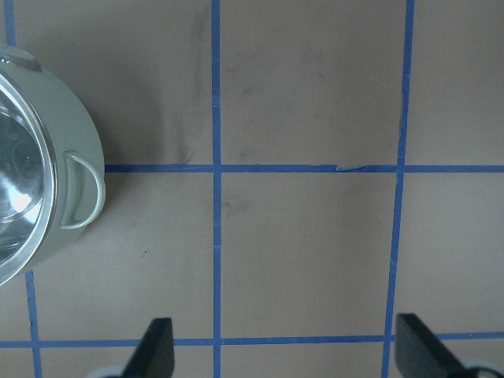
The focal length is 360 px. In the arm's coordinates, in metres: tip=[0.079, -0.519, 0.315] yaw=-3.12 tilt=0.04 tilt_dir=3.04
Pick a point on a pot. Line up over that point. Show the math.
Pot: at (51, 153)
Where the gripper would land: (254, 210)
Error right in the picture ≈ -0.185 m
Error up in the picture ≈ 0.077 m
Picture right, in the arm's axes = (cos(yaw), sin(yaw)) = (cos(-3.12), sin(-3.12)) = (-1.000, -0.022)
Picture up, in the arm's axes = (-sin(yaw), cos(yaw)) = (0.022, -1.000)
Move = error right × picture right + error up × picture up = -0.185 × (-1.000, -0.022) + 0.077 × (0.022, -1.000) = (0.187, -0.073) m
Goal = tip + move = (0.079, -0.519) + (0.187, -0.073) = (0.266, -0.592) m
Length of the move = √(0.187² + (-0.073)²) = 0.201 m
Lined up to begin with (within 0.02 m)? 0.201 ≥ 0.02, so no
